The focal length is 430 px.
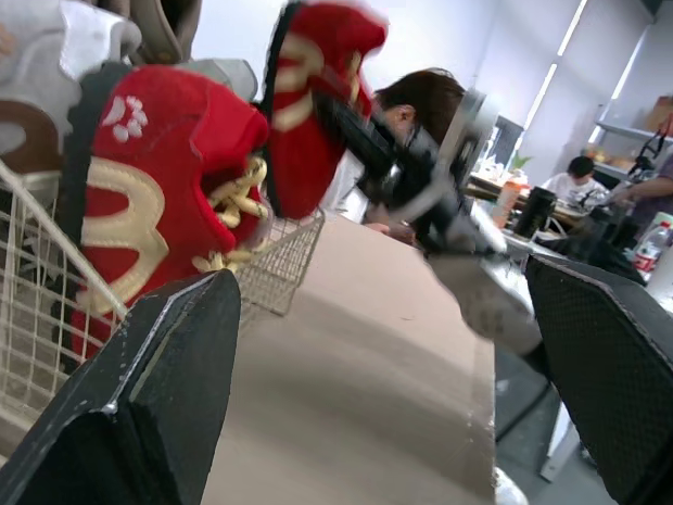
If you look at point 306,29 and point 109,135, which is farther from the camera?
point 306,29

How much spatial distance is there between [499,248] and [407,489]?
20.1 centimetres

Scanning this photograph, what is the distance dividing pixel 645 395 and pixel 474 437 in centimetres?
30.4

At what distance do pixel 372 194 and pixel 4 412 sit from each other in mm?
254

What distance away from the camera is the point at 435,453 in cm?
30.2

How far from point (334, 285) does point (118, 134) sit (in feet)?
1.232

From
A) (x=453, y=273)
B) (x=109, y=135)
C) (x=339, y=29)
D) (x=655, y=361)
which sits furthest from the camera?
(x=453, y=273)

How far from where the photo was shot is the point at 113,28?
0.597 ft

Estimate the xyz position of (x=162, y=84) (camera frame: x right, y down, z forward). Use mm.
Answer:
(-64, -62, 157)

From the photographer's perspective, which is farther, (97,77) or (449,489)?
(449,489)

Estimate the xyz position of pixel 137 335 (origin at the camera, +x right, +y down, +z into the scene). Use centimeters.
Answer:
(-3.0, 1.3, 6.5)

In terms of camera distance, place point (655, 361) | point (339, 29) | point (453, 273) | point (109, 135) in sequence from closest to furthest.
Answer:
point (655, 361)
point (109, 135)
point (339, 29)
point (453, 273)

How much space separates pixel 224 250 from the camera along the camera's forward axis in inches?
6.82

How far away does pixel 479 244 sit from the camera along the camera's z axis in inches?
13.66

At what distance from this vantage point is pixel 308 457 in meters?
0.261

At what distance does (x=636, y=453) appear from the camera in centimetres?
6.4

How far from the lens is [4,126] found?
17.2cm

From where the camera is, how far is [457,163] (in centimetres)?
33.2

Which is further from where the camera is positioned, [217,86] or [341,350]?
[341,350]

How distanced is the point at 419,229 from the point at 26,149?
0.261 meters

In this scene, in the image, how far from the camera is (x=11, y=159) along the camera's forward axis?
0.179m

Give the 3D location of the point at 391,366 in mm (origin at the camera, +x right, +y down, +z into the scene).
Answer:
(50, 103, 389)

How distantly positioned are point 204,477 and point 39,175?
0.540ft
